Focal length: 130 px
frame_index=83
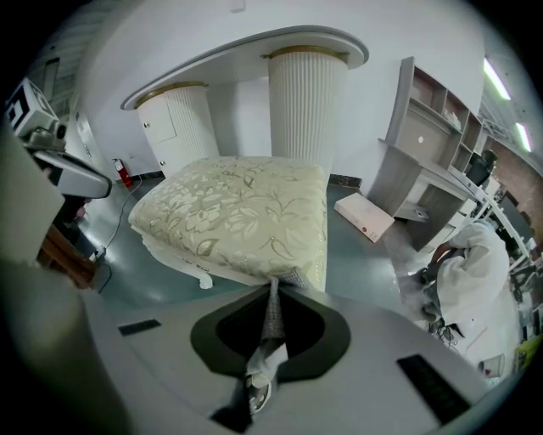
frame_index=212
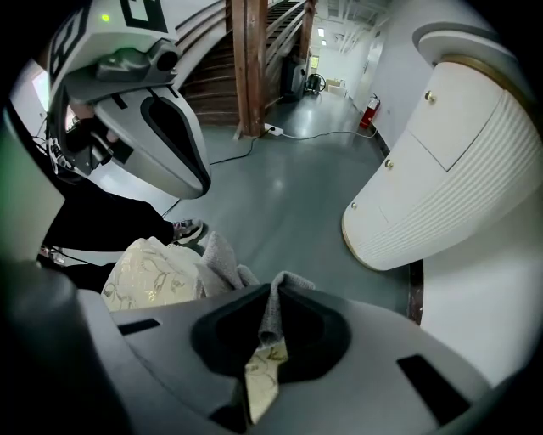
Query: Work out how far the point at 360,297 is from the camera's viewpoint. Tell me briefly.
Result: Roughly 44.8 cm.
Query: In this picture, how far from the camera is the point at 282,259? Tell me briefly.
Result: Depth: 52.8 cm.
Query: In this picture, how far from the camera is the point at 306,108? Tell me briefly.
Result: Close to 150.1 cm.
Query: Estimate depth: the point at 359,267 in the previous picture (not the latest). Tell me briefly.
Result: It's roughly 50.0 cm from the lens.
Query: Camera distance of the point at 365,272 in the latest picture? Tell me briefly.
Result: I'd say 50.0 cm.
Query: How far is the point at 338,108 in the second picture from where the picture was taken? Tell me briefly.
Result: It's about 173.9 cm away.
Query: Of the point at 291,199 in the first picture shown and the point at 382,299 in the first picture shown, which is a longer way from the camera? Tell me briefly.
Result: Farther: the point at 382,299 in the first picture shown
